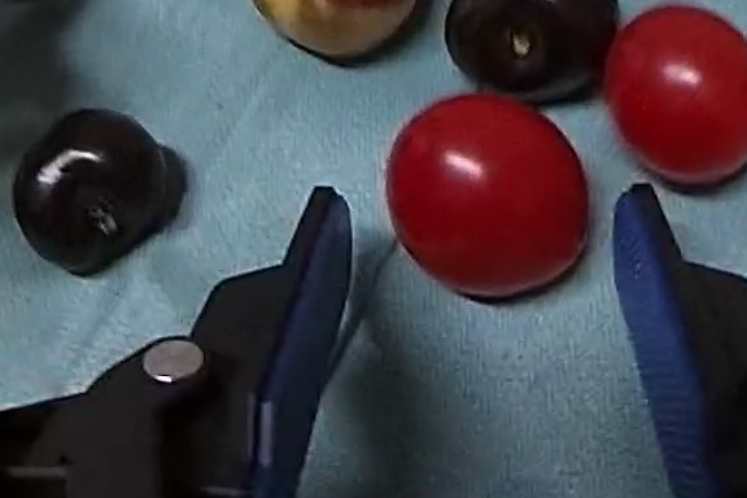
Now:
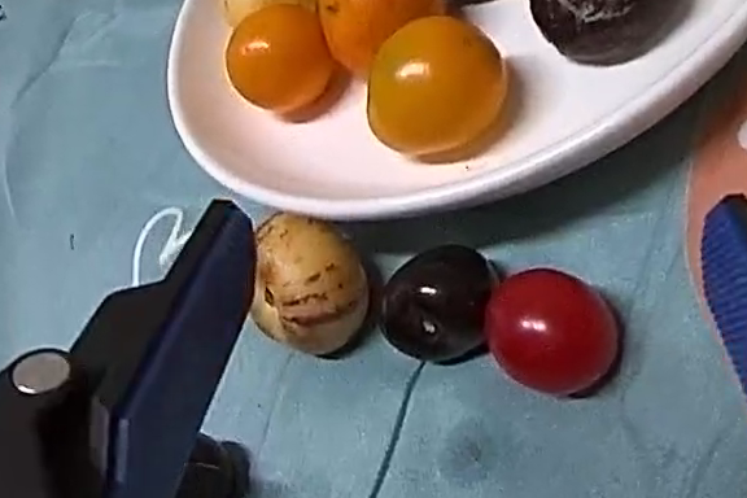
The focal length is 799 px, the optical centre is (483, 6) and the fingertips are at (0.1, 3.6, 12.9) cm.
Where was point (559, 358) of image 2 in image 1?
[703, 126]
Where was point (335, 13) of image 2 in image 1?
out of view
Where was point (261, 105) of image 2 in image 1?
out of view
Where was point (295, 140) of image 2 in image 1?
out of view
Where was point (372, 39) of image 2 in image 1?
out of view
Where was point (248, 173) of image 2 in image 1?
out of view
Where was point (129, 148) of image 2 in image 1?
out of view
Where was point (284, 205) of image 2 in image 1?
out of view
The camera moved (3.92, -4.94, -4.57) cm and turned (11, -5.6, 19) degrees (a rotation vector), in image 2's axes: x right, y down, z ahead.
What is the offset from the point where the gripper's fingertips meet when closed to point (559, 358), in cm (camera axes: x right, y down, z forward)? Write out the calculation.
In image 1: (703, 126)
Lens distortion: noticeable, but triangulation still works here
With the camera's turn undone = (703, 126) rotated by (-11, 5.6, -19) degrees = (855, 194)
Parallax in x = 855 − 559 = 296 px
Pixels from centre = 855 − 483 = 372 px
Depth = (focal length × move right − pixels from centre × move ahead) / parallax = (799 × 3.92 − 372 × (-4.57)) / 296 = (3132.08 − (-1700.04)) / 296 = 4832.12 / 296 = 16.3 cm
Right of the camera ≈ 1.7 cm
Down from the camera ≈ 7.8 cm
Offset = (right, down, depth) − fingertips = (1.7, 7.8, 16.3) − (0.1, 3.6, 12.9) = (1.6, 4.2, 3.4) cm
Would the fingertips close on that exact spot? no
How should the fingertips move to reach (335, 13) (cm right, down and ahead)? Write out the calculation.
In image 1: out of view, so can't triangulate
Depth by eye ≈ 25.0 cm
Right of the camera = (x − centre x) × depth / focal length = (335 − 483) × 25.0 / 799 = -4.6 cm
Down from the camera = (y − centre y) × depth / focal length = (13 − 6) × 25.0 / 799 = 0.2 cm
Offset = (right, down, depth) − fingertips = (-4.6, 0.2, 25.0) − (0.1, 3.6, 12.9) = (-4.7, -3.4, 12.1) cm
Would the fingertips close on that exact spot? no
